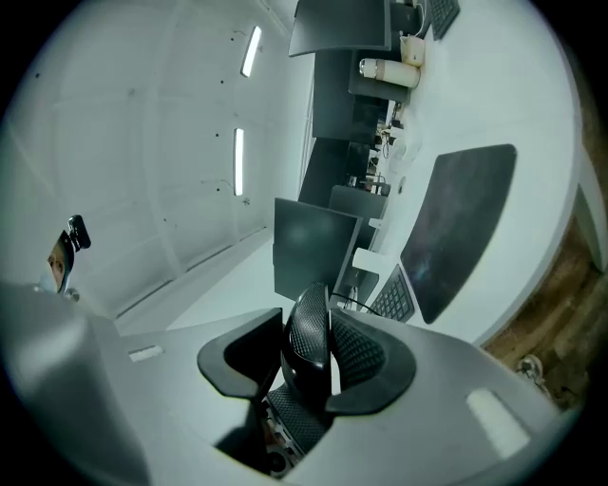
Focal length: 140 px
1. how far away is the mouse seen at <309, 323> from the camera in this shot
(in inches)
I'd estimate 3.4 in.
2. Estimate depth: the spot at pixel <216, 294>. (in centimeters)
200.9 cm.
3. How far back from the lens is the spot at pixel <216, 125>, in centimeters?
Roughly 193.9 cm from the viewpoint.
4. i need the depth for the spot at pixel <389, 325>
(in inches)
The spot at pixel <389, 325> sits about 2.5 in away.
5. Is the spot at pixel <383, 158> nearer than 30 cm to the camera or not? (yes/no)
No
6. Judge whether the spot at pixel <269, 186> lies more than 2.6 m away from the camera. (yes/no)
Yes
